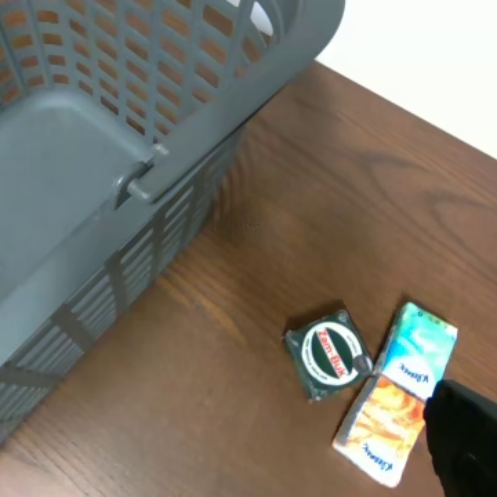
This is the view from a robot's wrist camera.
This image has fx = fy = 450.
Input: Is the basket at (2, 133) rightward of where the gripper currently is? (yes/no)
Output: No.
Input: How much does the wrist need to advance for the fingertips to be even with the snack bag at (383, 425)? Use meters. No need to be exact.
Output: 0.20
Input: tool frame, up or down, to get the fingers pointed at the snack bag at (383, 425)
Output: down
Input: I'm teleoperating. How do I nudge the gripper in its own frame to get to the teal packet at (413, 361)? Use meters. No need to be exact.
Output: right 0.18, down 0.19 and forward 0.24
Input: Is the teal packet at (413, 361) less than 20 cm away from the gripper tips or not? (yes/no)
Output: No.
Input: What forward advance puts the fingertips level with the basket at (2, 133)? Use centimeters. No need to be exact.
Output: 38
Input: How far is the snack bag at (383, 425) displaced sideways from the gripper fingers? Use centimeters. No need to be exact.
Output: right 15
